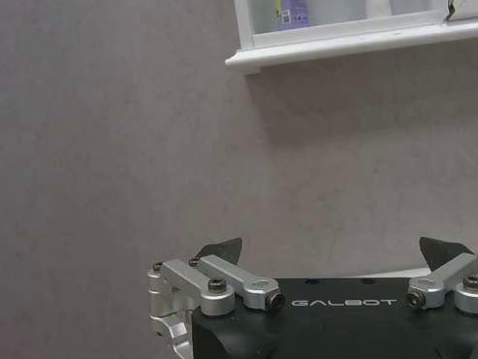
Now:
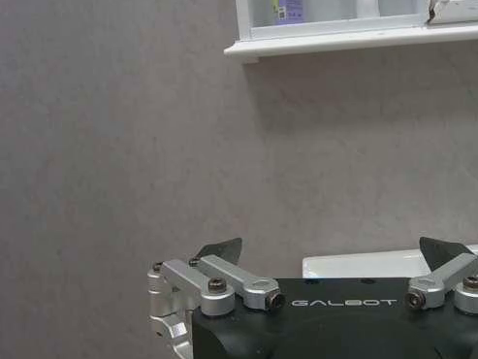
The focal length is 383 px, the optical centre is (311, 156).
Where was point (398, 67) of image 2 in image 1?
[413, 69]
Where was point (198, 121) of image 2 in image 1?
[198, 139]
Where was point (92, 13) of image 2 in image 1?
[79, 28]
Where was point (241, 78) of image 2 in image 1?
[243, 89]
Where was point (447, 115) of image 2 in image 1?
[467, 119]
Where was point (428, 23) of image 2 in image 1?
[447, 20]
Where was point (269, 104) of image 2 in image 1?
[274, 116]
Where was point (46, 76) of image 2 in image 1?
[32, 98]
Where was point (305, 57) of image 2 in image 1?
[312, 64]
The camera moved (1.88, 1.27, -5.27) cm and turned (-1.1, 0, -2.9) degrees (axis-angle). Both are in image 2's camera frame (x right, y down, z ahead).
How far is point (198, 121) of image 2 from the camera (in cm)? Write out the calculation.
Match in image 1: (198, 139)
Lens distortion: small
Without the rotation = (198, 139) rotated by (1.1, 0, 2.9) degrees = (199, 126)
Shift in y = 126 − 121 = 5 px, too small to triangulate
Depth by eye ≈ 69.1 cm
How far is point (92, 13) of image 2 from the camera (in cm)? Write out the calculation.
Match in image 1: (79, 28)
Lens distortion: small
Without the rotation = (79, 28) rotated by (1.1, 0, 2.9) degrees = (84, 8)
Shift in x = 84 − 92 = -8 px, too small to triangulate
Depth by eye ≈ 66.4 cm
